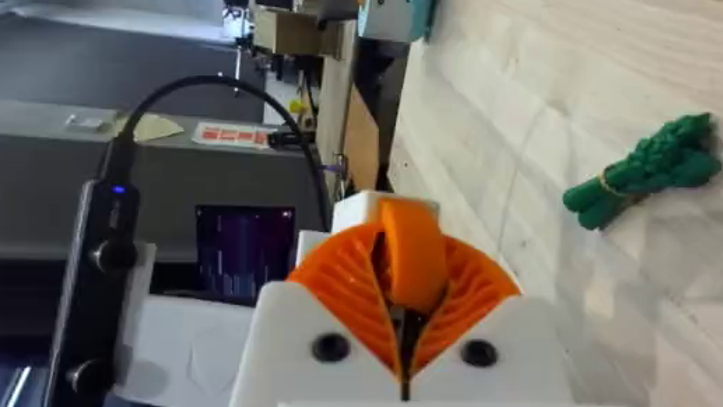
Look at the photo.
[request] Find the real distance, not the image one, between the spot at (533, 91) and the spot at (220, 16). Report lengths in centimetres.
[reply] Around 737 cm
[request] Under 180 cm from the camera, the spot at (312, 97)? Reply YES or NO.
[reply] NO
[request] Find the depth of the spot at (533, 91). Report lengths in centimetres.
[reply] Around 41 cm
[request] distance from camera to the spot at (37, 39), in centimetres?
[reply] Around 607 cm
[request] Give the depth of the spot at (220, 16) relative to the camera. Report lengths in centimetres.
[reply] Around 707 cm
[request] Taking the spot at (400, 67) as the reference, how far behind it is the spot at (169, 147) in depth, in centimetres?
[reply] Around 197 cm
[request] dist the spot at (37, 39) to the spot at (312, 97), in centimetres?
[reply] Around 370 cm
